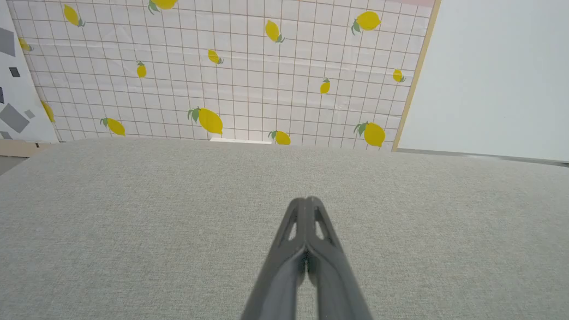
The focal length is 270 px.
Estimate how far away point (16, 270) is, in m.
0.216
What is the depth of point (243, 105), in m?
0.916
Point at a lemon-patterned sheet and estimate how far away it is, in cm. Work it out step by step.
Position in the image: (286, 72)
Edges: (32, 75), (412, 75)
Size in the image = 412 - 32 = 380 px
True size ≈ 125.8 cm
Distance = focal length * true size / size in the image = 270 * 125.8 / 380 = 89.4 cm
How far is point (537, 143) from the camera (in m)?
1.201
